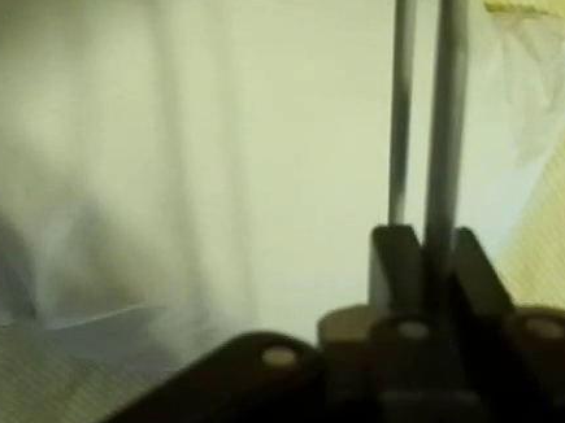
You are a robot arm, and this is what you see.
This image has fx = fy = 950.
Input: Is the separation between the spot at pixel 9,16 and the camera under 200 millimetres?
A. No
B. Yes
Output: A. No
Input: Is the separation between the spot at pixel 253,265 and the camera under 430 millimetres?
A. Yes
B. No
Output: B. No
Input: Is the separation between the spot at pixel 190,107 and the camera under 400 millimetres?
A. Yes
B. No
Output: B. No
Input: Is the separation between the spot at pixel 61,8 and the camera under 370 millimetres?
A. No
B. Yes
Output: A. No
Input: Is the separation between the spot at pixel 342,47 and the camera under 400 millimetres?
A. Yes
B. No
Output: B. No
Input: Is the separation between the spot at pixel 326,256 and the camera under 1200 millimetres?
A. Yes
B. No
Output: A. Yes
Input: What's the z-distance of the spot at pixel 337,162 from the camera?
A. 333 millimetres
B. 175 millimetres
C. 633 millimetres
D. 1203 millimetres
Output: C. 633 millimetres
